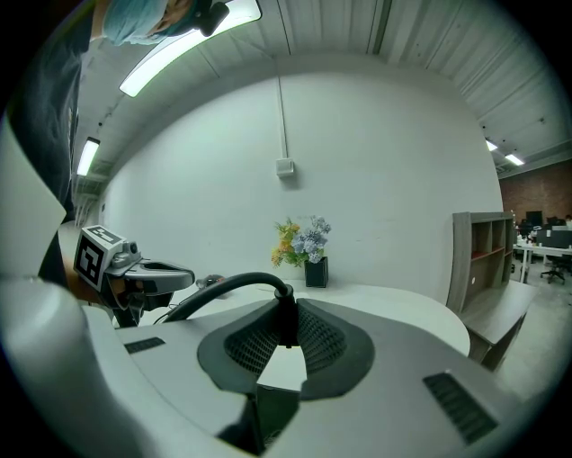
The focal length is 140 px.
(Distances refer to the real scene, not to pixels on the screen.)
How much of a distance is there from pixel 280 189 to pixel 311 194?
172mm

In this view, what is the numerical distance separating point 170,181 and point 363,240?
1478 mm

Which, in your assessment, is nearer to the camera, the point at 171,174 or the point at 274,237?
the point at 274,237

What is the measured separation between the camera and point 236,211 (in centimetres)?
77.5

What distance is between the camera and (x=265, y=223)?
739mm

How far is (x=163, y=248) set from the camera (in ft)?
3.105

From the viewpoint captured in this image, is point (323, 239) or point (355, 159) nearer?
point (323, 239)

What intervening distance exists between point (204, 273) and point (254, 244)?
0.455 metres

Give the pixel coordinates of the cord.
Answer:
[234,282]

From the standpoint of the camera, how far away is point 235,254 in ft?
2.572

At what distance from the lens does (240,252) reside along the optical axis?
0.775 metres

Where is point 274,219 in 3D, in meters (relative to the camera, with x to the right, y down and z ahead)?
(-0.061, -0.053, 0.728)

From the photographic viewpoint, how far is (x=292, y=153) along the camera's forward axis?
2.305 ft

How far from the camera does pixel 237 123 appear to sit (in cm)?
77.4

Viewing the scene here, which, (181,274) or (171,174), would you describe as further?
(171,174)

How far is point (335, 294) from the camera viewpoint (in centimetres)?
48.9

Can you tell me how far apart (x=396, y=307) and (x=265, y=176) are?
0.827 m

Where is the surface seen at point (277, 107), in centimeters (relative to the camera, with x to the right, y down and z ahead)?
(-5.8, -79.6, 71.6)
